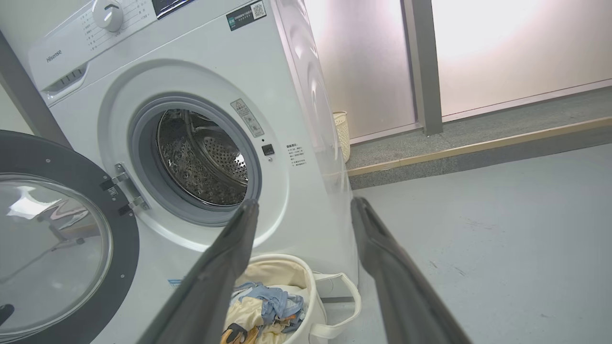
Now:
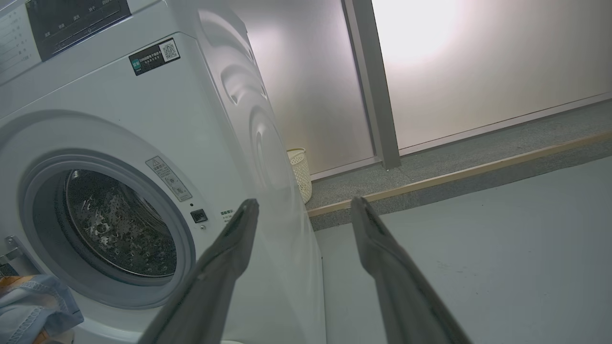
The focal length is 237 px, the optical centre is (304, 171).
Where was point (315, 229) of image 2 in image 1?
[352, 188]
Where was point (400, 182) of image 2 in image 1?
[440, 147]
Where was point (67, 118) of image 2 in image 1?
[172, 67]
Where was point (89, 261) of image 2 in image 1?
[175, 187]
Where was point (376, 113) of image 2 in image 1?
[421, 78]
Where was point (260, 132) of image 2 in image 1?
[313, 87]
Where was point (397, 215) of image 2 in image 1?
[433, 179]
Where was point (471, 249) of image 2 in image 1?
[504, 211]
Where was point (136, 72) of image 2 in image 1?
[231, 28]
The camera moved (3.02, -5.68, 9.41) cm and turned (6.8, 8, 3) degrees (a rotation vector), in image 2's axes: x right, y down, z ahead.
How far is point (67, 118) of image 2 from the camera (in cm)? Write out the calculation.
In image 1: (172, 67)
Lens distortion: too large to triangulate
Depth by eye ≈ 34.6 cm
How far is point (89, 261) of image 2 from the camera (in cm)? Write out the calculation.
In image 1: (175, 187)
Lens distortion: too large to triangulate
Depth by eye ≈ 51.5 cm
